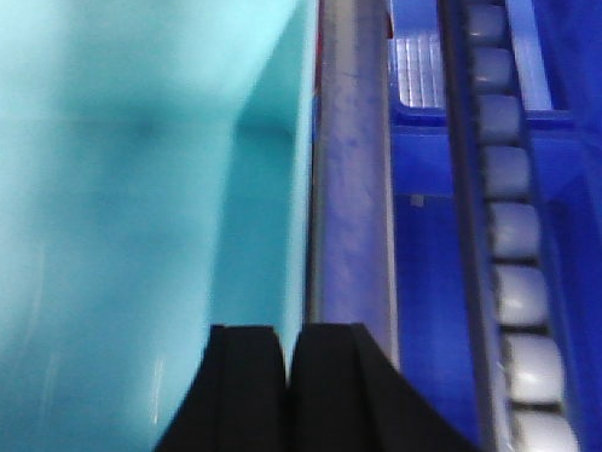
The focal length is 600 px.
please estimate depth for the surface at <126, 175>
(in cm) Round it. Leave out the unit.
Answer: 30
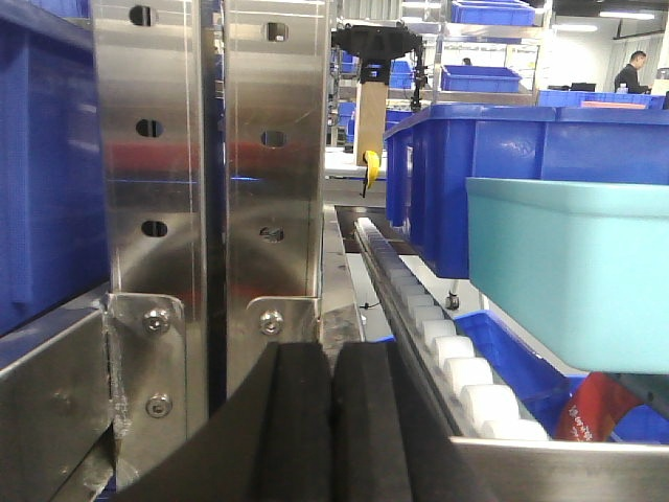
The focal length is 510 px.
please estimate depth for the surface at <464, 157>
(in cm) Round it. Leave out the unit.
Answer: 52
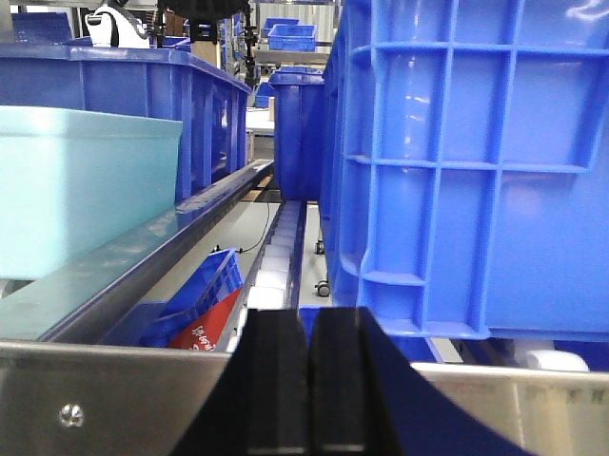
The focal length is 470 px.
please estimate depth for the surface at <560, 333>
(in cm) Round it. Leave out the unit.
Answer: 25
